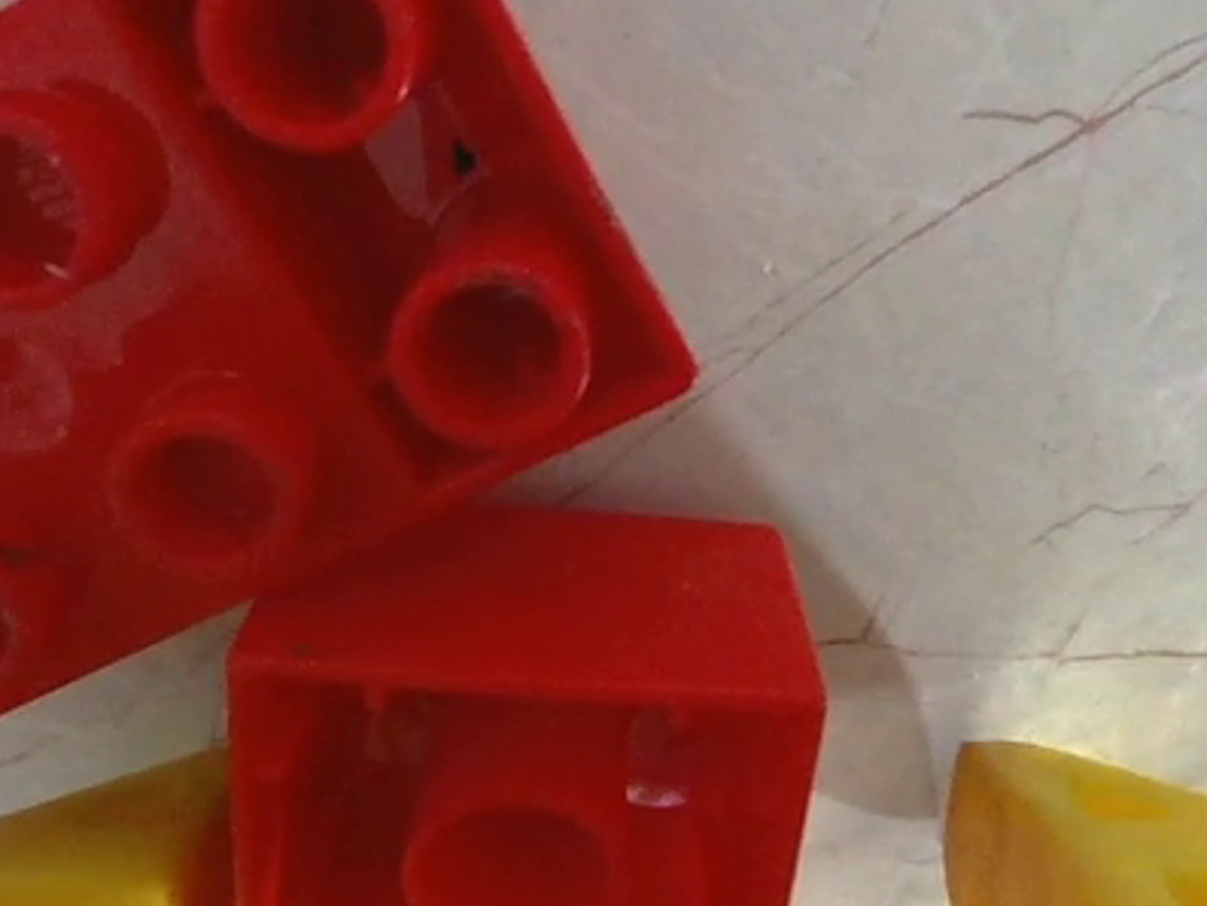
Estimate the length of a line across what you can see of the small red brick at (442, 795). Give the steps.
Real size ≈ 3.2 cm
Edge pixels: (229, 795), (810, 795)
Size in pixels = 810 − 229 = 581 px
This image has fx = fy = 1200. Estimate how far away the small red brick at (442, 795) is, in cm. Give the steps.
Distance = focal length × real size ÷ size in pixels = 1200 × 3.2 ÷ 581 = 6.6 cm
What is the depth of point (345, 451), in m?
0.060
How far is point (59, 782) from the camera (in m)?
0.093
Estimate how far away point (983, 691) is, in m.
0.090
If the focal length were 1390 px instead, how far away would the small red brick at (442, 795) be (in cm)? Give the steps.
Distance = focal length × real size ÷ size in pixels = 1390 × 3.2 ÷ 581 = 7.7 cm
